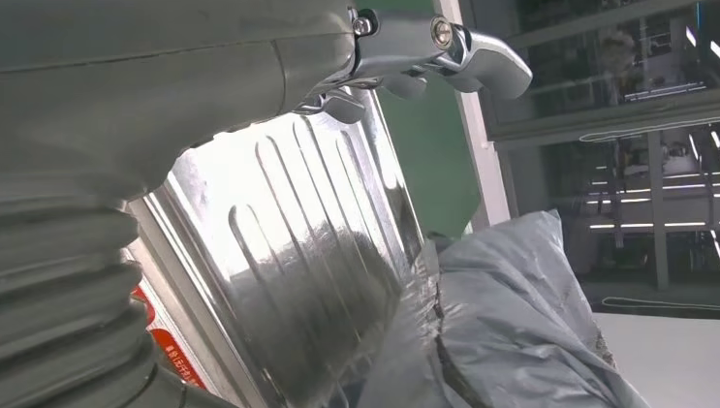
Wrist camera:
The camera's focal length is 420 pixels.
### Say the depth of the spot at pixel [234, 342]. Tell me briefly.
238 millimetres or so.

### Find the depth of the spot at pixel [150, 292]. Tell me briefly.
211 millimetres from the camera.

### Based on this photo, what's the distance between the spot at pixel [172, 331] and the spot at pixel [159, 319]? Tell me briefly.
~10 millimetres

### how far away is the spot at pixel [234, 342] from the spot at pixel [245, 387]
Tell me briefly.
Around 31 millimetres, point to point.

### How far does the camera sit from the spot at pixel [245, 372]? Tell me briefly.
243 millimetres from the camera.

